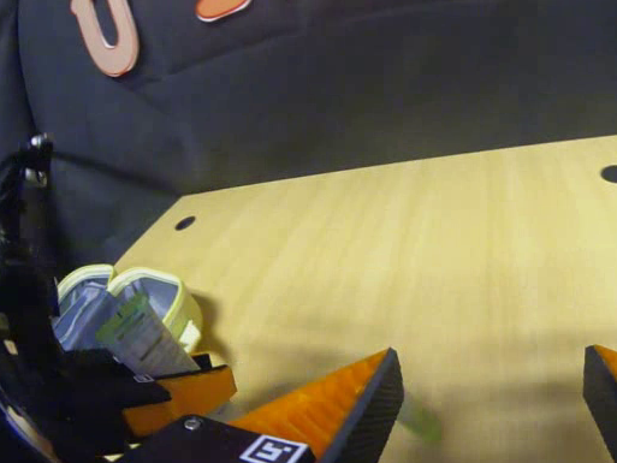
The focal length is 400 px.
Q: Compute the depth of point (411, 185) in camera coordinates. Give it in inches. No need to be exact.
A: roughly 24 in
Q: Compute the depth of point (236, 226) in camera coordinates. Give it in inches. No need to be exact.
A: roughly 29 in
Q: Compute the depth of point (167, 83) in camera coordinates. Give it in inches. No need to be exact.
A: roughly 28 in
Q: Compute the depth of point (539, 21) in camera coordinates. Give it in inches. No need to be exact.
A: roughly 16 in
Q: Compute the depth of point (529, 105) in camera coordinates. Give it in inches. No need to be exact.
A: roughly 20 in
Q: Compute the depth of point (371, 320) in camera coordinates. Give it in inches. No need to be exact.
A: roughly 16 in
